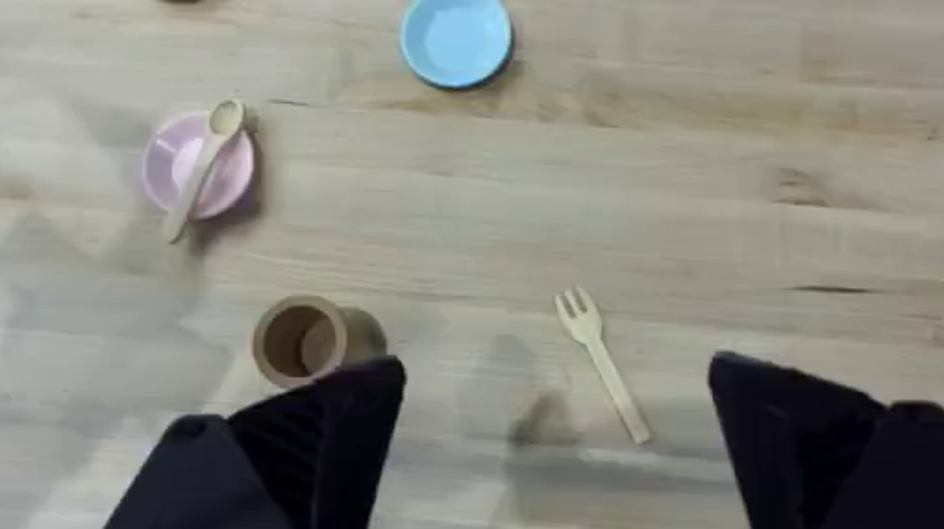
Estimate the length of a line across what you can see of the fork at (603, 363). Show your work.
Actual size ≈ 11.5 cm
Edge pixels: (566, 289), (643, 443)
Size in the image = √((643 − 566)² + (443 − 289)²) = 172 px
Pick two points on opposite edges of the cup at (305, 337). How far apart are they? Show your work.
Actual size ≈ 8.1 cm
Edge pixels: (255, 356), (369, 314)
Size in the image = √((369 − 255)² + (356 − 314)²) = 121 px
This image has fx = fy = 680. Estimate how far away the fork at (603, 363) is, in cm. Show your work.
Depth = focal length × actual size / size in the image = 680 × 11.5 / 172 = 45.5 cm
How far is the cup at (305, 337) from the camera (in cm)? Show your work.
Depth = focal length × actual size / size in the image = 680 × 8.1 / 121 = 45.5 cm
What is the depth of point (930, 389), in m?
0.444
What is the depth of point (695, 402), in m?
0.448
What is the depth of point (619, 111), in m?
0.479
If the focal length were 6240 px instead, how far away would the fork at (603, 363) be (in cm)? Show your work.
Depth = focal length × actual size / size in the image = 6240 × 11.5 / 172 = 417.2 cm
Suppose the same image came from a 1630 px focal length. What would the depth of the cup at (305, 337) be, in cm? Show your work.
Depth = focal length × actual size / size in the image = 1630 × 8.1 / 121 = 109.1 cm
